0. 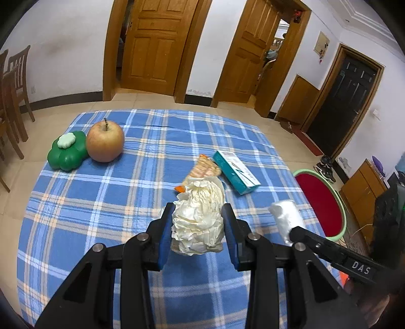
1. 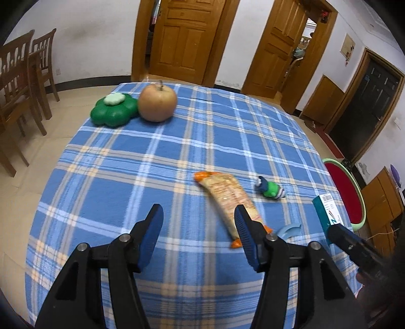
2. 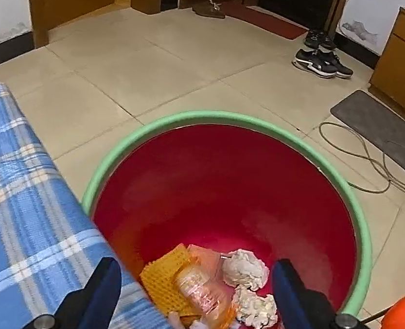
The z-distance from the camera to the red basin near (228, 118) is 29.8 cm.
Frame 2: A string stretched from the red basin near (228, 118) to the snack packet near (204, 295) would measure 22.9 cm.
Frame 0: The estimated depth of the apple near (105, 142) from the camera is 19.9 cm.
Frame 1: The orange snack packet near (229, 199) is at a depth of 16.3 cm.
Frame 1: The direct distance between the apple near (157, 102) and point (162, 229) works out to 18.1 cm.
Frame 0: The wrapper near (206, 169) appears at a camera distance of 25.2 cm.
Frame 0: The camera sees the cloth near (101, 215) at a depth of 16.8 cm.
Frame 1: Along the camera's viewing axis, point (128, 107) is 23.2 cm out.
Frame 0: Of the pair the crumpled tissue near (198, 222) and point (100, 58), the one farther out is point (100, 58).
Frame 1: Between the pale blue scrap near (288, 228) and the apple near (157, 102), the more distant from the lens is the apple.
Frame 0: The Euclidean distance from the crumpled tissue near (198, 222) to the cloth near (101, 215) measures 15.1 cm.
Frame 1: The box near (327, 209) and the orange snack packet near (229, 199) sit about 18.7 cm from each other.
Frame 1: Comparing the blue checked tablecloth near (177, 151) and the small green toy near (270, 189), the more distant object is the blue checked tablecloth.
